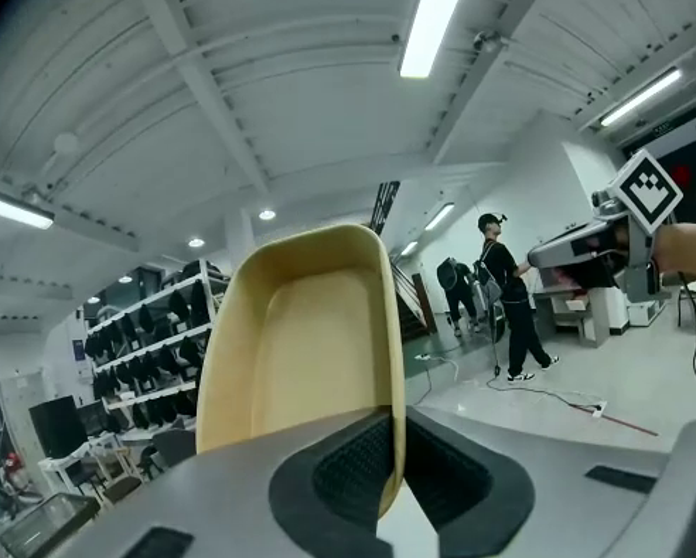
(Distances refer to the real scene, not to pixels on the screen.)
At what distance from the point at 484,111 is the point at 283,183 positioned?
248.2 centimetres

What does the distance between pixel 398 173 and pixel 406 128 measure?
1.869ft

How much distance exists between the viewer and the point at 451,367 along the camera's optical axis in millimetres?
2285

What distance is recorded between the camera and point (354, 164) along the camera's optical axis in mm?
2531

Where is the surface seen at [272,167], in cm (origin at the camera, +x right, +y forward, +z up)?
(-88.4, 232.4, 125.5)

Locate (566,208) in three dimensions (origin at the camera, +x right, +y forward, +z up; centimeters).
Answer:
(263.4, 176.9, 96.9)

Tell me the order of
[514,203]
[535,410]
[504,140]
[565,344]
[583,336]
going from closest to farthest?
[535,410], [583,336], [565,344], [504,140], [514,203]

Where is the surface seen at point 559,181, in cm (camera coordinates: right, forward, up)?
(254.9, 177.7, 132.0)

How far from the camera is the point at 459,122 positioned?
1.78 metres

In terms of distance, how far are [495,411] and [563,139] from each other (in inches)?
129.05

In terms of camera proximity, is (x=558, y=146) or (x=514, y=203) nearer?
(x=558, y=146)

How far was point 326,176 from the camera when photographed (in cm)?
252.1

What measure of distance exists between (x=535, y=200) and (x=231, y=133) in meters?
3.58

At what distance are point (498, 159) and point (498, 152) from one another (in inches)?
4.29

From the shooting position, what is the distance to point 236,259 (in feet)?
7.80

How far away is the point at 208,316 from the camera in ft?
6.05

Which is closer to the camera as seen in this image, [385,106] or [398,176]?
[385,106]

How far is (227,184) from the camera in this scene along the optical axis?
7.722 ft

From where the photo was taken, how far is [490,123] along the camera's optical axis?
6.548ft

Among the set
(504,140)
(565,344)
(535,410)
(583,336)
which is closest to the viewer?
(535,410)

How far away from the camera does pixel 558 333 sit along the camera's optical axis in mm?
2085

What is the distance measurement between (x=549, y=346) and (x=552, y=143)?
266.8 cm
